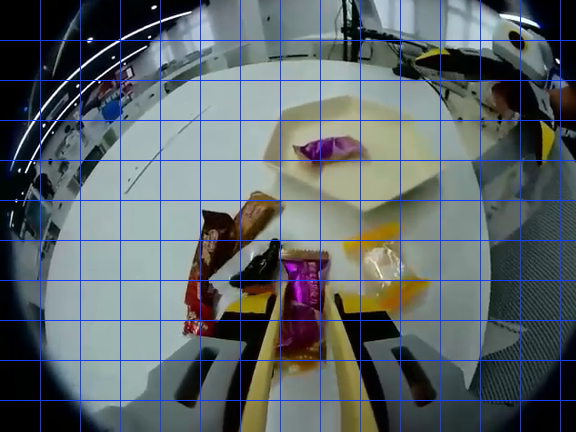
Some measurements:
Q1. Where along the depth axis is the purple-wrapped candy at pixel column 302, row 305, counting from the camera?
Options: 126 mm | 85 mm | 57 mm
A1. 126 mm

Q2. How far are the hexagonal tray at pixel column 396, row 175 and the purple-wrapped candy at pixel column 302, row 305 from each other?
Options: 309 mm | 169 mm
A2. 169 mm

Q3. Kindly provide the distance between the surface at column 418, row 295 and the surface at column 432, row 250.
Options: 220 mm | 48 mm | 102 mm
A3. 48 mm

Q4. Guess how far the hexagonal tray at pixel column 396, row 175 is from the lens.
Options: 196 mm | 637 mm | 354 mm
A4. 196 mm

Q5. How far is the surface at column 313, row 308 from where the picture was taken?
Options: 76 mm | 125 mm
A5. 125 mm

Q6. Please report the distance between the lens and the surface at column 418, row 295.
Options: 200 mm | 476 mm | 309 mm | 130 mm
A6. 130 mm

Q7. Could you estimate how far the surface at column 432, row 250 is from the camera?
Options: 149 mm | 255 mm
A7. 149 mm

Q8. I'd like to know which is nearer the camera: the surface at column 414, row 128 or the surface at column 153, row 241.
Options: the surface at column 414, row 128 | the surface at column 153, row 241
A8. the surface at column 153, row 241

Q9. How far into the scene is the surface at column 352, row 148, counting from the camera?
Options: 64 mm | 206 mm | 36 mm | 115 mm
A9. 206 mm

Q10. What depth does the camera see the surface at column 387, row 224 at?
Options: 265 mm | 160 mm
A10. 160 mm

